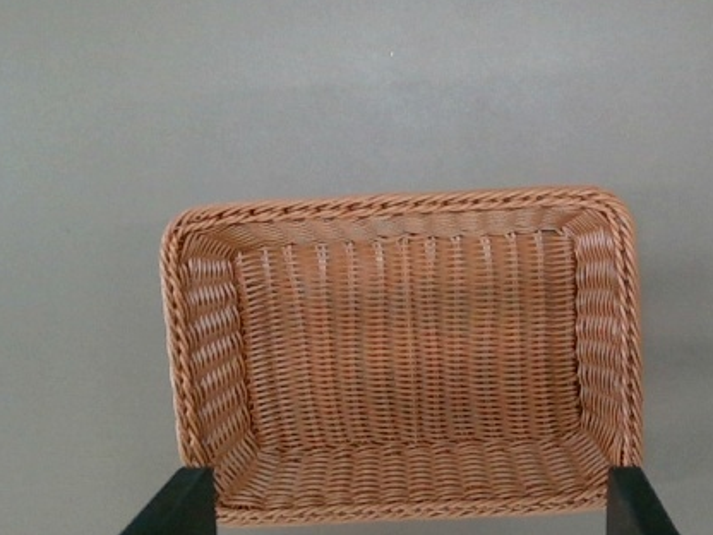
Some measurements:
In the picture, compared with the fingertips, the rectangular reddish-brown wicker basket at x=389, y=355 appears higher.
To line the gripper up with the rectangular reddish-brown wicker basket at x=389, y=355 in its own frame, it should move 1.7 in left and 2.9 in down.
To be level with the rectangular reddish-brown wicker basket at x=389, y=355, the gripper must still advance 14.7 in.
